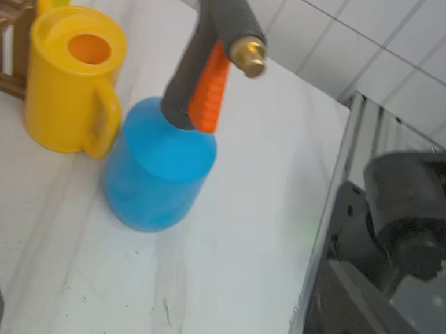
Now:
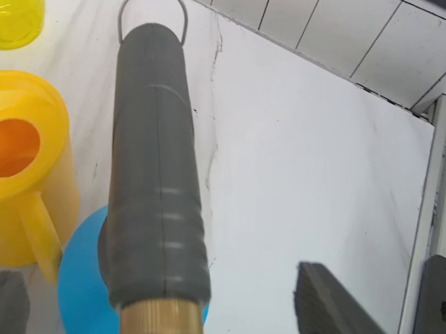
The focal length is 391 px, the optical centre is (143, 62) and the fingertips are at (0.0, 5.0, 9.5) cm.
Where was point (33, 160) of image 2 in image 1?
[106, 60]
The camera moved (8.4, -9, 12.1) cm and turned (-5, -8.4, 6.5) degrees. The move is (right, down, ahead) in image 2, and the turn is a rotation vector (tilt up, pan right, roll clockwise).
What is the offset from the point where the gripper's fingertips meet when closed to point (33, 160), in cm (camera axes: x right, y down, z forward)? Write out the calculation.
In image 1: (106, 60)
Lens distortion: small
Corrected for the turn = (106, 60) rotated by (5, 8.4, -6.5) degrees = (161, 27)
Shift in y = 27 - 160 = -133 px
Pixels from centre = 27 - 62 = -35 px
Depth = (focal length * move down - pixels from centre * move ahead) / shift = (391 * (-9) - (-35) * 12.1) / (-133) = (-3519 - (-423.5)) / (-133) = -3095.5 / (-133) = 23.3 cm
Right of the camera: about -6.6 cm
Down from the camera: about 5.5 cm
From the fingertips = (right, down, depth) - fingertips = (-6.6, 5.5, 23.3) - (0.0, 5.0, 9.5) = (-6.6, 0.5, 13.8) cm
Between the fingers? no
